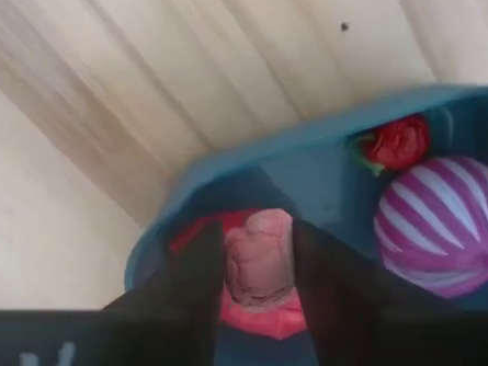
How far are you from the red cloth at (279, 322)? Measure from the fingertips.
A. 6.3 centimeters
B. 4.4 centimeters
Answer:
B
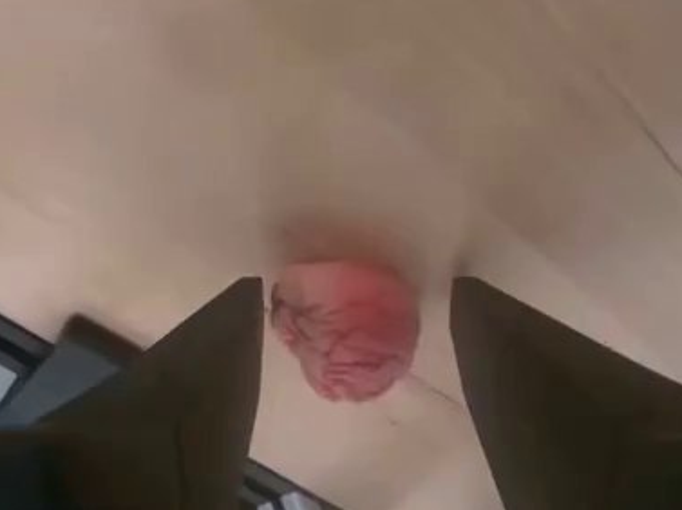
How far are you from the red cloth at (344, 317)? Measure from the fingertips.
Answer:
1.0 centimeters
